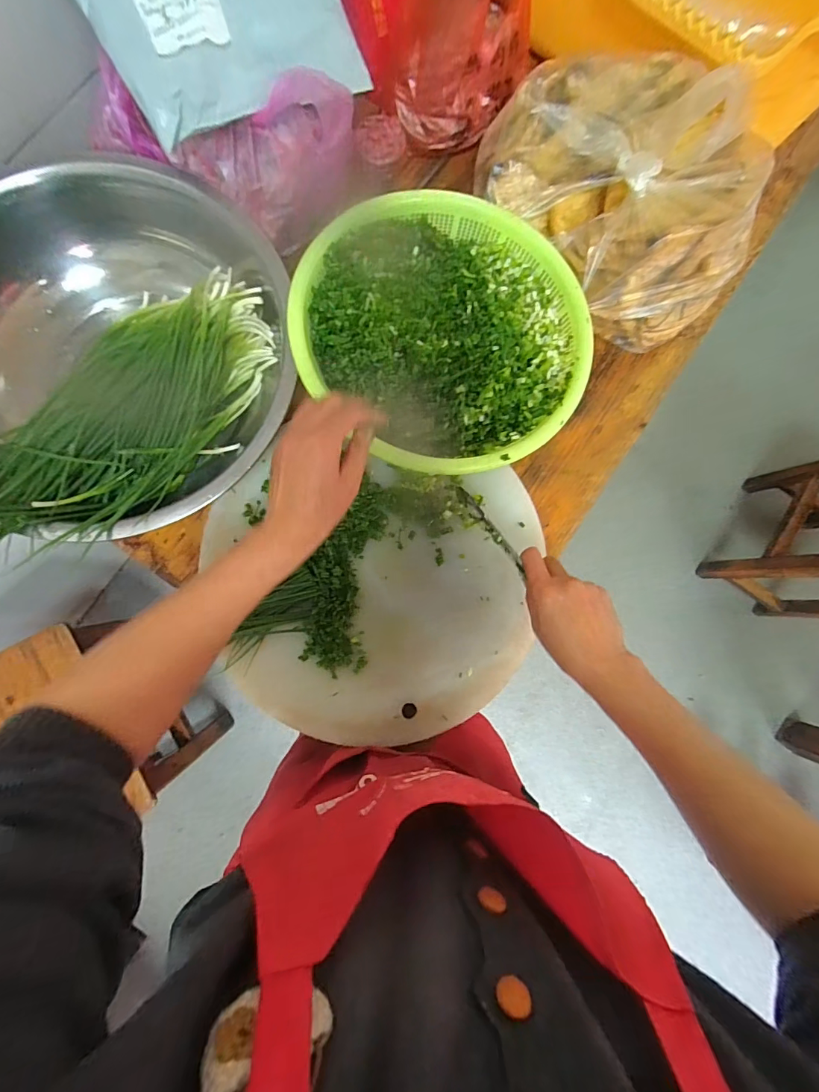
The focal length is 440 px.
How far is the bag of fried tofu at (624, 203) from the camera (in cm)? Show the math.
Endpoints: (473, 172), (771, 172)
Actual span ≈ 34.7 cm
Apparent span = 771 - 473 = 298 px
Distance from the camera = focal length · actual span / apparent span = 440 · 34.7 / 298 = 51.2 cm
